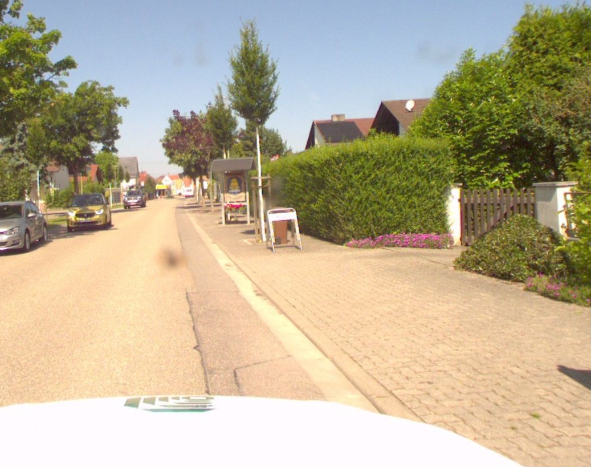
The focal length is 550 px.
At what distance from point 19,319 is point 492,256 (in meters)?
6.80

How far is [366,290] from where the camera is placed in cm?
820

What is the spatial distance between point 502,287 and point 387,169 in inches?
227

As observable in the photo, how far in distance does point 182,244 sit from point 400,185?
236 inches

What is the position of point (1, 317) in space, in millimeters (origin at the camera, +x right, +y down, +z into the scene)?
(-3568, 1051, 6211)

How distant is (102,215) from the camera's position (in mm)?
21742

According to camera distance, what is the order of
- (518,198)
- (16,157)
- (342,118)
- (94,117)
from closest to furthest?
(518,198) → (94,117) → (16,157) → (342,118)

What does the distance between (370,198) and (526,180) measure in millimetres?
5127

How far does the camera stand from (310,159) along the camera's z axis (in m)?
15.1

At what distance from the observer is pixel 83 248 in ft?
47.5

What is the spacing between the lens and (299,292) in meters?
8.18

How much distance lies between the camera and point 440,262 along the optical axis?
10.7 m

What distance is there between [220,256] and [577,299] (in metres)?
7.23

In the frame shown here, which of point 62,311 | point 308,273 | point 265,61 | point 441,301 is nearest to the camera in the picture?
point 62,311

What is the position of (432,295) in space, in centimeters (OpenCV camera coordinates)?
(165, 76, 784)

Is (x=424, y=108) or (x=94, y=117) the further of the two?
(x=94, y=117)

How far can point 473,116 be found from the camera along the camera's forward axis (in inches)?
612

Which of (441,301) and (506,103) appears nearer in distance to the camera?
(441,301)

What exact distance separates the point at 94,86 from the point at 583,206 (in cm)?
3591

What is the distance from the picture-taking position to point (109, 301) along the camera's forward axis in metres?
7.39

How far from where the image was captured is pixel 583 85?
14.1m

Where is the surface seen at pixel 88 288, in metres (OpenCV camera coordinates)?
(-3.30, 0.89, 8.40)
